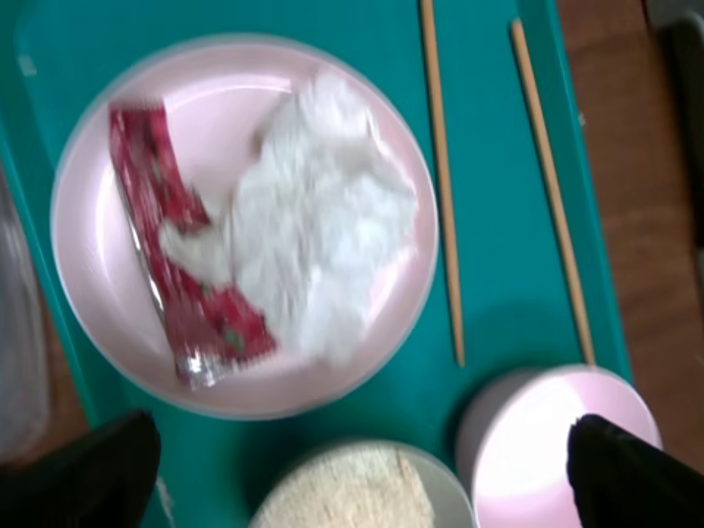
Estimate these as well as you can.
(1) When handing tools across in bottom-to-top image order, which of the red wrapper or the white tissue wad passes over last?
1. the red wrapper
2. the white tissue wad
Solution: 2. the white tissue wad
(2) To centre the teal tray at <50, 46> in a zoomed-in view, which direction should the image itself be dragged, right or left?
1. right
2. left
Solution: 1. right
(3) Pushing the teal tray at <50, 46> from its right side in the image, would it travel toward the edge or the middle of the photo?
1. the edge
2. the middle
Solution: 1. the edge
